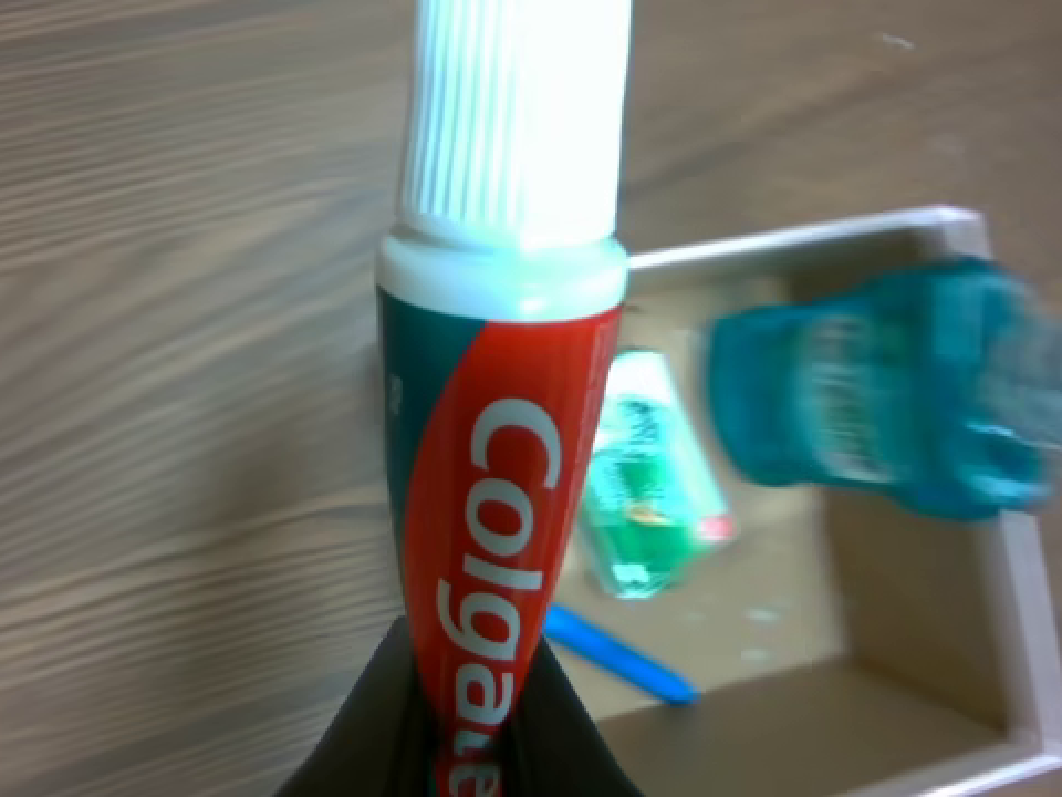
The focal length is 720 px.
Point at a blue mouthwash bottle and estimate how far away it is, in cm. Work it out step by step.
Location: (903, 388)
Edge pixels: (936, 264), (936, 514)
Size in pixels = 514 - 264 = 250 px
Real size ~ 7.5 cm
Depth = focal length * real size / size in pixels = 720 * 7.5 / 250 = 21.6 cm
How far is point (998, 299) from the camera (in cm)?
19.8
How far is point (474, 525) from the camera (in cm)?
6.1
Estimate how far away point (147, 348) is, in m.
0.289
